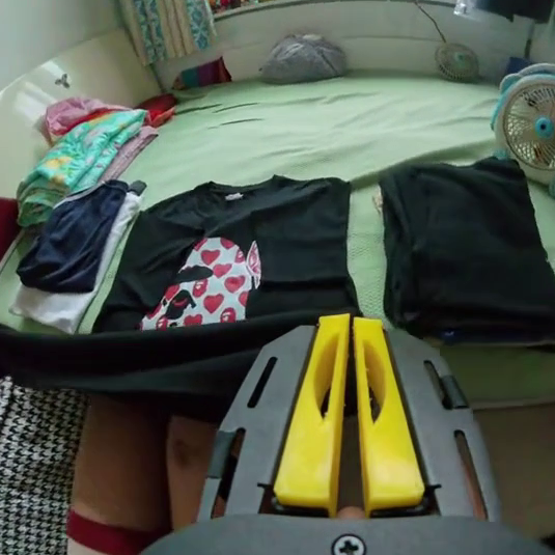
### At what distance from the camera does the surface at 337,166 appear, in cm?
63.3 centimeters from the camera.

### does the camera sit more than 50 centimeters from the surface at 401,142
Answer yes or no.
yes

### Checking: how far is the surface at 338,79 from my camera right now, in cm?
The camera is 118.3 centimeters from the surface at 338,79.

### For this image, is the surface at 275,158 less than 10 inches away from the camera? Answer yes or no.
no

